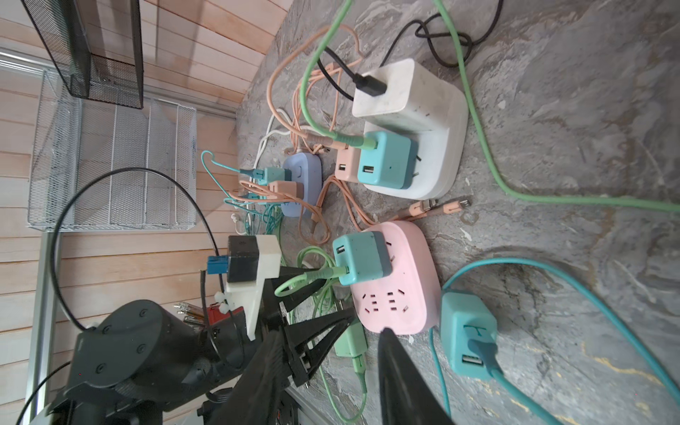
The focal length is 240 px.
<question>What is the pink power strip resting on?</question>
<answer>The pink power strip is resting on a grey marbled surface.</answer>
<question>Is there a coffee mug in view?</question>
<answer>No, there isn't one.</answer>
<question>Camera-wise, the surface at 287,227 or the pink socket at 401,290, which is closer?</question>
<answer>The pink socket at 401,290</answer>
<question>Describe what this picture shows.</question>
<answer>A robot's wrist camera looks over a grey marbled surface with colourful charging adapters, cables and power strips, with another robot arm and wire mesh baskets to the left.</answer>
